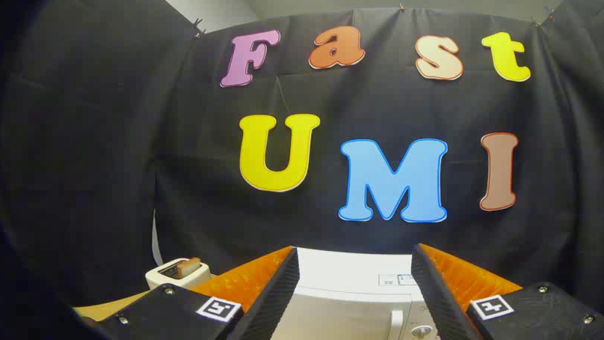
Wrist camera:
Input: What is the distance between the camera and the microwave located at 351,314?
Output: Roughly 38.1 cm.
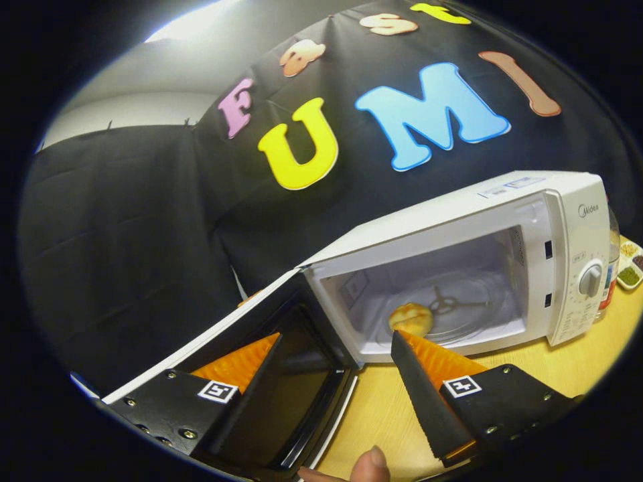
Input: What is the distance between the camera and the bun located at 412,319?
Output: Roughly 26.9 cm.
